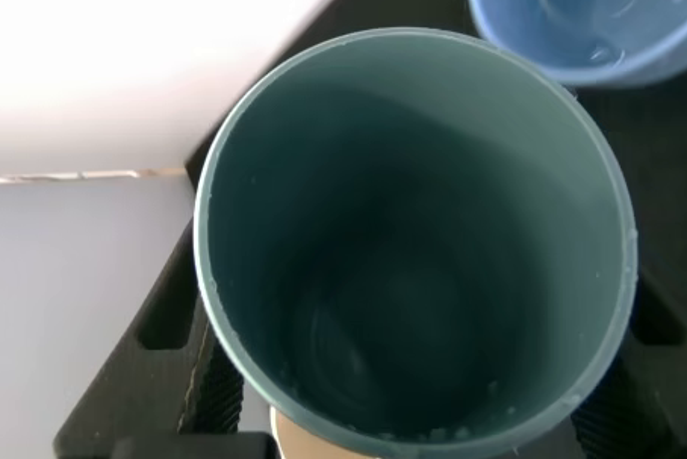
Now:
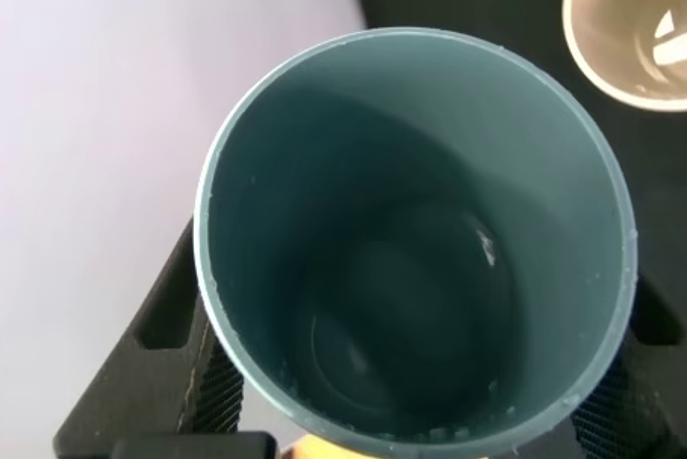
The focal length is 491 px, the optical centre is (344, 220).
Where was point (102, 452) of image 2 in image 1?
on the gripper
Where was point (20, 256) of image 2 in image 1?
out of view
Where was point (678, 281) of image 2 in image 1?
out of view
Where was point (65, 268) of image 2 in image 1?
out of view
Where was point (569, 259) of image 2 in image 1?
on the gripper
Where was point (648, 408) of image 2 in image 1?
on the gripper
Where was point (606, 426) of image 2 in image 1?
on the gripper
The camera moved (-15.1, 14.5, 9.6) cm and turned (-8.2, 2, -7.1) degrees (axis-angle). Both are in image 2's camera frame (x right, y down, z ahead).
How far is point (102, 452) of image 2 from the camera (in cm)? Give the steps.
In image 1: it moves with the camera, so can't triangulate
Depth by eye: about 6.6 cm
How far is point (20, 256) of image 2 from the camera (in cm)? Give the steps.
In image 1: out of view, so can't triangulate
Depth by eye: about 36.0 cm
